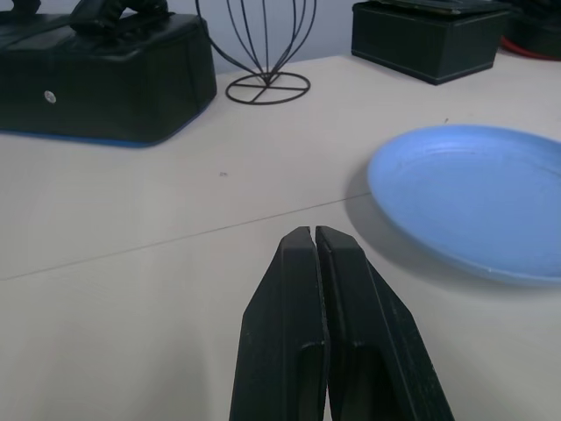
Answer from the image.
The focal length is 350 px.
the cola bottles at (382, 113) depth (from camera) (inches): No cola bottles in this image
